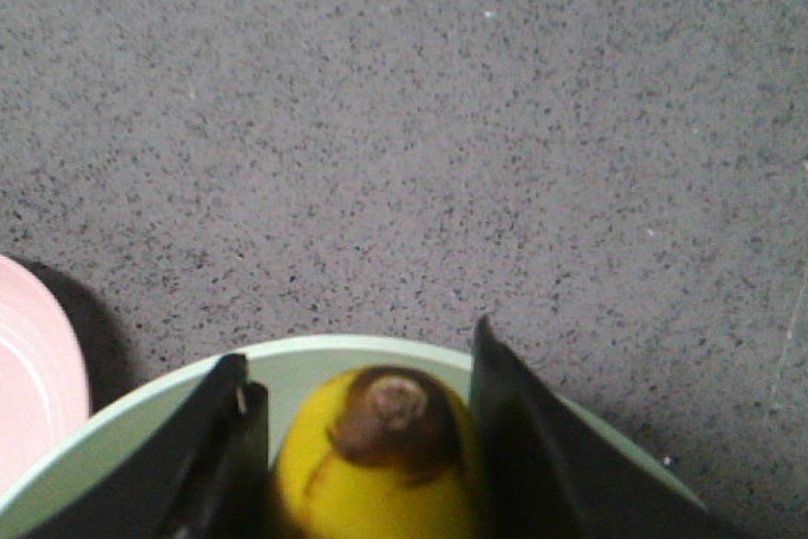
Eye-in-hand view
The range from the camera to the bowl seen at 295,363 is 16.8 centimeters.
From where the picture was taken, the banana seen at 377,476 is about 8.6 centimeters away.
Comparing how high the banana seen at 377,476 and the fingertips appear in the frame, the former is lower.
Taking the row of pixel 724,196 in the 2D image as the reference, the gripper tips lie below it.
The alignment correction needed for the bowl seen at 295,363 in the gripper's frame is 1.7 centimeters left and 2.2 centimeters down.
